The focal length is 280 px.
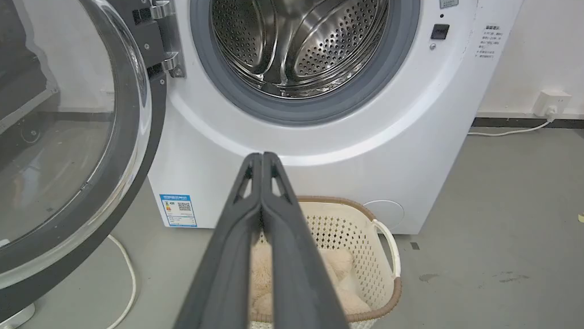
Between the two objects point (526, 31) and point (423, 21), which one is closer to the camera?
point (423, 21)

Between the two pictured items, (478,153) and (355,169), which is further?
(478,153)

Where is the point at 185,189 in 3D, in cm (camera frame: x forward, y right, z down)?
(58.5, -22.8, 5.4)

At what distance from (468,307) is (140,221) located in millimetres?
774

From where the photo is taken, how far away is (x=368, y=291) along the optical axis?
559 mm

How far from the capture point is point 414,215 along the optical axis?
2.113 ft

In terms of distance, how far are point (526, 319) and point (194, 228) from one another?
732 millimetres

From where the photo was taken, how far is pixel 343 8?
0.683m

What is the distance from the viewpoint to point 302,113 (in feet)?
1.646

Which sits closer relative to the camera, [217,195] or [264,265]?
[264,265]

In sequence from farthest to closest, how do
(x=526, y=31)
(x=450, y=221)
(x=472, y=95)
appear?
1. (x=526, y=31)
2. (x=450, y=221)
3. (x=472, y=95)

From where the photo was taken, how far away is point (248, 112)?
49.6 centimetres

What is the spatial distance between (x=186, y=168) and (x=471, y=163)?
903mm

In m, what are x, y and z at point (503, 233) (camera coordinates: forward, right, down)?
(0.742, 0.532, 0.175)

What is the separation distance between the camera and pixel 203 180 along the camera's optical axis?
1.872 ft

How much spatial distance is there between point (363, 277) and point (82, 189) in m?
0.520

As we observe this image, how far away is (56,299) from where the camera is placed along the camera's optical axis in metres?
0.548

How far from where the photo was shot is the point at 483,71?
43.4 centimetres

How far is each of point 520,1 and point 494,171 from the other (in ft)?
2.266

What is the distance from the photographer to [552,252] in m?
0.703

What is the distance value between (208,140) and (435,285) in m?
0.563

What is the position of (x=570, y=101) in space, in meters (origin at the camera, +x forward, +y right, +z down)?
(1.089, 1.073, -0.243)

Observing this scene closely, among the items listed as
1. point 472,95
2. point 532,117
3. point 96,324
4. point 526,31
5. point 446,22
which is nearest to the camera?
point 446,22
